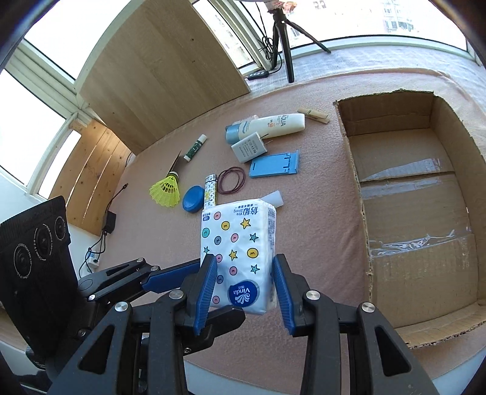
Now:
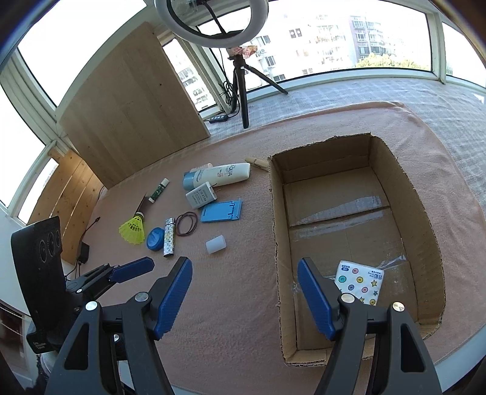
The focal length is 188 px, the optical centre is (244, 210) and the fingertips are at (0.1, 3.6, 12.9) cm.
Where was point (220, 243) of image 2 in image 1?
[277, 199]
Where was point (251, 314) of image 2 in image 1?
[315, 286]
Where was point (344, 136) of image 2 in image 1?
[409, 91]
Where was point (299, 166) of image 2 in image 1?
[364, 117]
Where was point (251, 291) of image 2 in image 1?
[316, 259]
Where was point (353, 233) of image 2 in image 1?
[424, 195]
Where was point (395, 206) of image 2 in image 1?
[459, 173]
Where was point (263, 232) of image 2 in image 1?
[328, 188]
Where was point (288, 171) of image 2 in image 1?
[351, 122]
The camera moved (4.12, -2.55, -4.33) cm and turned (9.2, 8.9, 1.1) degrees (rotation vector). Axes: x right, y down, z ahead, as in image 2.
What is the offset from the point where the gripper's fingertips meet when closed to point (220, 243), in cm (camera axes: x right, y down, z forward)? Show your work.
Same point in image 1: (277, 199)
Lens distortion: small
With the camera's turn undone = (277, 199) rotated by (-9.2, -8.9, -1.1) degrees = (248, 229)
Shift in x = 248 - 220 = 28 px
Pixels from centre = 248 - 244 = 4 px
Depth = (focal length × move right - pixels from centre × move ahead) / shift = (188 × 4.12 - 4 × (-4.33)) / 28 = (774.56 - (-17.32)) / 28 = 791.88 / 28 = 28.3 cm
Right of the camera = (x - centre x) × depth / focal length = (220 - 244) × 28.3 / 188 = -3.6 cm
Down from the camera = (y - centre y) × depth / focal length = (243 - 210) × 28.3 / 188 = 5.0 cm
Offset = (right, down, depth) - fingertips = (-3.6, 5.0, 28.3) - (0.1, 3.6, 12.9) = (-3.7, 1.4, 15.4) cm
Would closing now pinch that exact spot? no
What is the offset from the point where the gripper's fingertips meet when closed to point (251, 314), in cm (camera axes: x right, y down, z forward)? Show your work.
Same point in image 1: (315, 286)
Lens distortion: too large to triangulate
Depth by eye ≈ 21.7 cm
Right of the camera ≈ 1.0 cm
Down from the camera ≈ 13.5 cm
Offset = (right, down, depth) - fingertips = (1.0, 13.5, 21.7) - (0.1, 3.6, 12.9) = (0.9, 9.9, 8.8) cm
Would closing now pinch that exact spot? no
